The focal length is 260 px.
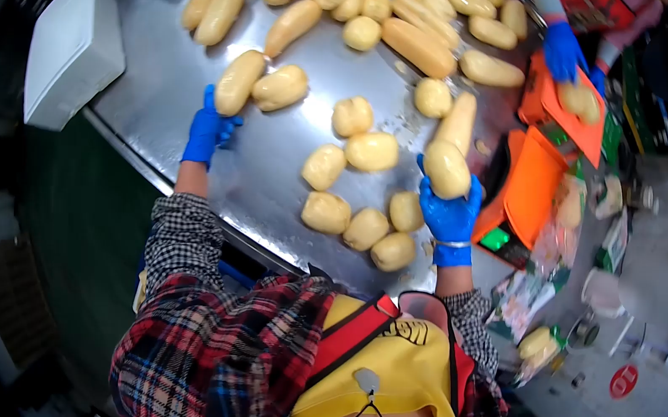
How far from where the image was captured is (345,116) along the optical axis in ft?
1.48

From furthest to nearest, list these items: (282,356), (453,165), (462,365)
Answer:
(453,165), (462,365), (282,356)

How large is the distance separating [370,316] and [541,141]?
19.70 inches

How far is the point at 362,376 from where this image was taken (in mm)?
181

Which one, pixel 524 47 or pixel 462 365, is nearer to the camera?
pixel 462 365

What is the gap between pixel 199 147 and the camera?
0.39 m

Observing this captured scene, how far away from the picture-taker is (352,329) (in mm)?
229

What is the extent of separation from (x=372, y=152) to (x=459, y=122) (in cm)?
19.9

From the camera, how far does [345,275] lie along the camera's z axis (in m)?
0.54

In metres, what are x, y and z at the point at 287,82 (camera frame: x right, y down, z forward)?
(-0.090, -0.233, 0.437)

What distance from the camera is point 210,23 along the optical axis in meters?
0.41

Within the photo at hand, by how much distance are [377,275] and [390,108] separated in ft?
1.18

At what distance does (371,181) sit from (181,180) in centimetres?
36.2

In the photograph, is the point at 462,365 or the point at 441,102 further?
the point at 441,102

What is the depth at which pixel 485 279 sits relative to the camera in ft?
1.89

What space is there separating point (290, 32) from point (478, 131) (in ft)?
1.56

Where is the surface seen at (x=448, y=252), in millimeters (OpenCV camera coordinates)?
(187, 74, 395)

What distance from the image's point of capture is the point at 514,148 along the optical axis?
481mm

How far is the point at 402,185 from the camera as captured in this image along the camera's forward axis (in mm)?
512

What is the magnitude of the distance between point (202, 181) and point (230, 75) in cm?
20.3

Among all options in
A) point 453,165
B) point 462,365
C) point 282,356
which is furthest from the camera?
point 453,165

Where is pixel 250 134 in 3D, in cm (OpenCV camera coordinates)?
(-17.1, -14.9, 49.2)

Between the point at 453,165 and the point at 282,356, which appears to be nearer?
the point at 282,356
